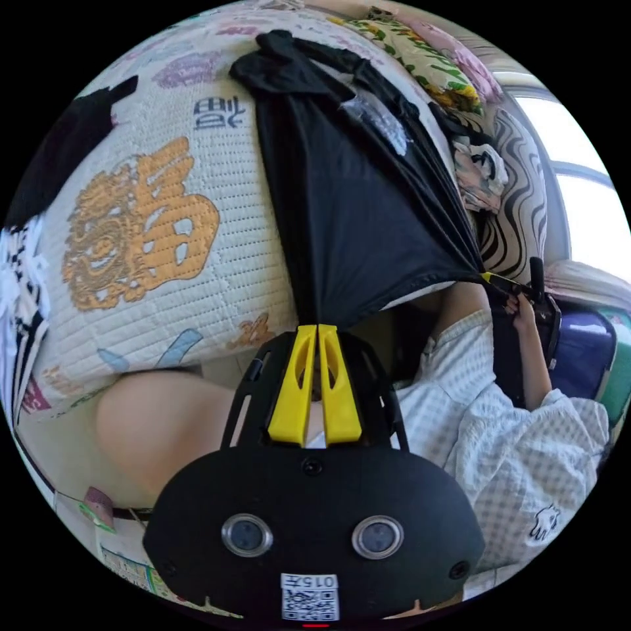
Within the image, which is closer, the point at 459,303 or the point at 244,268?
the point at 244,268

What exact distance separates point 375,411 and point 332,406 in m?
0.018

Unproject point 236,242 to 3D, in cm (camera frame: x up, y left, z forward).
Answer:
(8.3, 8.5, 17.1)

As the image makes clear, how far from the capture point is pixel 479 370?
0.339m

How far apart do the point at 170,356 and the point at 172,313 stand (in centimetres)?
4.9

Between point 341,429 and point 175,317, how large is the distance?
18.2cm

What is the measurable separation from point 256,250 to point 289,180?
0.092m

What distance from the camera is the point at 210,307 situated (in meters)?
0.171

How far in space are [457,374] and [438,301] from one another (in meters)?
0.297

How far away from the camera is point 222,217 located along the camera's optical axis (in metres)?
0.158

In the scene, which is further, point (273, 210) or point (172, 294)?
point (273, 210)

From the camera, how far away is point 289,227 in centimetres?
19.1

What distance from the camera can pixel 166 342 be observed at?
0.501ft

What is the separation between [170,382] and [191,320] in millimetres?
73

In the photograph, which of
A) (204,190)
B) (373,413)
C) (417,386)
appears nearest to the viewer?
(373,413)

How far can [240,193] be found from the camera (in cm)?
16.1

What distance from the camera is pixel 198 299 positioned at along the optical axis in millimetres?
162

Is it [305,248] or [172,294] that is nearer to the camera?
[172,294]

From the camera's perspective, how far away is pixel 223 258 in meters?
0.167

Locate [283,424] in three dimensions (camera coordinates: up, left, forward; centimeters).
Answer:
(-3.9, 1.3, 6.3)

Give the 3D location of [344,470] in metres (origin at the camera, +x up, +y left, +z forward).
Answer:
(-0.044, -0.008, 0.044)

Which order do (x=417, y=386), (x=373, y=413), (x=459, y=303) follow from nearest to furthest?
(x=373, y=413) → (x=417, y=386) → (x=459, y=303)

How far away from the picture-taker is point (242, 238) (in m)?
0.173
